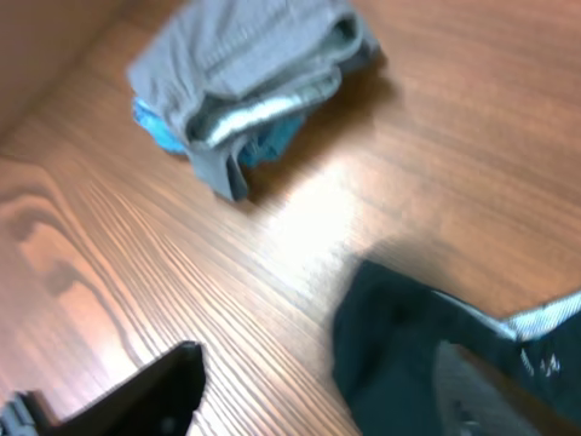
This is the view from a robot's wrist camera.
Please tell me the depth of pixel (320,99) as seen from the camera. Approximately 0.421 m.
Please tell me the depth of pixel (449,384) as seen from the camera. Approximately 0.086 m.
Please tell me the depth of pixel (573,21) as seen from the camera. Approximately 0.406 m.
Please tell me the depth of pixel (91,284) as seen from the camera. Approximately 0.500 m.
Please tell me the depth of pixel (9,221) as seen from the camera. Approximately 0.596 m.
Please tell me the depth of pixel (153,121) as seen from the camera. Approximately 0.534 m.
